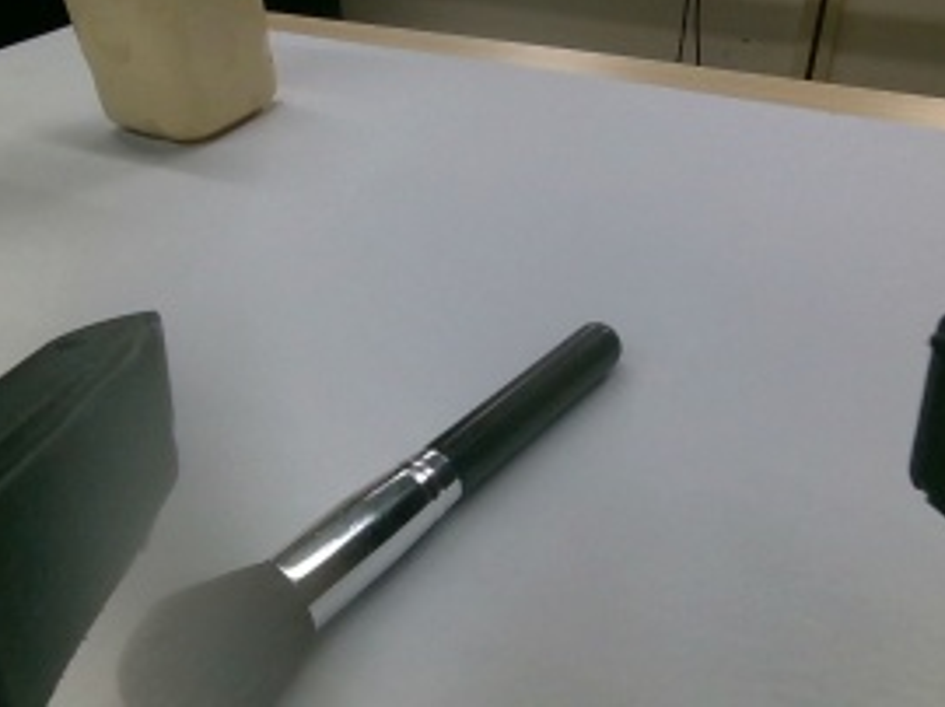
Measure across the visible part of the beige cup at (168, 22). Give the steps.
Physical size ≈ 9.4 cm
Endpoints: (83, 39), (262, 4)
Apparent size = √((262 - 83)² + (39 - 4)²) = 182 px
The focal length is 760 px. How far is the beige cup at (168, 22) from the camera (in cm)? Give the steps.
Distance from the camera = focal length × physical size / apparent size = 760 × 9.4 / 182 = 39.3 cm
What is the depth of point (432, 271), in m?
0.303
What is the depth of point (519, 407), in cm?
21.9
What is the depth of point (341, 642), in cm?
17.8
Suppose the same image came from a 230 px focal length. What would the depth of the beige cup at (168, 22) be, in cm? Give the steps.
Distance from the camera = focal length × physical size / apparent size = 230 × 9.4 / 182 = 11.9 cm
